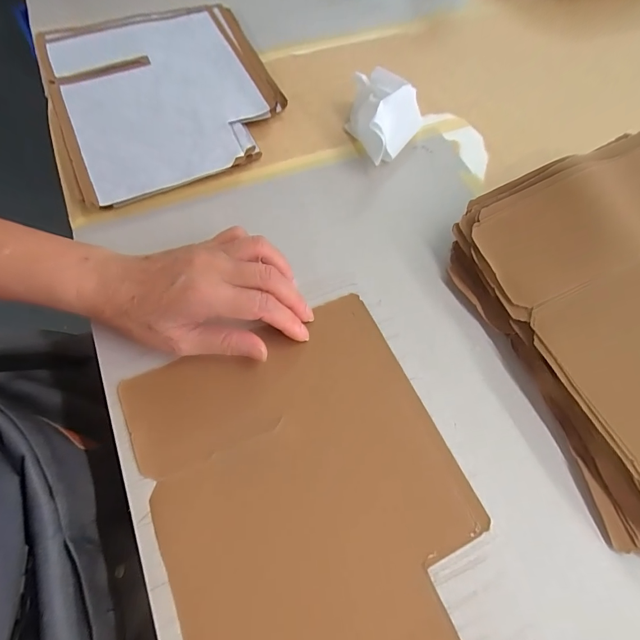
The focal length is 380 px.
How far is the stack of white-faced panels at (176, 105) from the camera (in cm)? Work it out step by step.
Edges: (63, 138), (267, 70)
True size ≈ 22.2 cm
Apparent size = √((267 - 63)² + (138 - 70)²) = 215 px
Depth = focal length × true size / apparent size = 380 × 22.2 / 215 = 39.2 cm
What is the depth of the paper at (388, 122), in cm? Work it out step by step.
Edges: (377, 66), (377, 165)
True size ≈ 9.6 cm
Apparent size = 165 - 66 = 99 px
Depth = focal length × true size / apparent size = 380 × 9.6 / 99 = 36.8 cm
